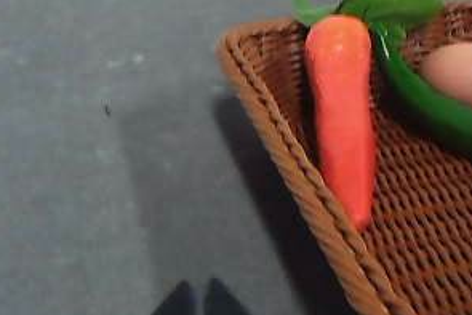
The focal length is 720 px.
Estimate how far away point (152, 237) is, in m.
0.37
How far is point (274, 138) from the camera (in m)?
0.32
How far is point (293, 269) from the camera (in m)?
0.34
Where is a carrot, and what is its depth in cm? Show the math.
Pixel: (340, 37)
Opposite edges: (316, 123), (372, 121)
Size in the image = √((372 − 316)² + (123 − 121)²) = 56 px
Physical size ≈ 2.9 cm
Depth = focal length × physical size ÷ size in the image = 720 × 2.9 ÷ 56 = 37.3 cm
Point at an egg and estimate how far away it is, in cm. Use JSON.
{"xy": [471, 72], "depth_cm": 41.1}
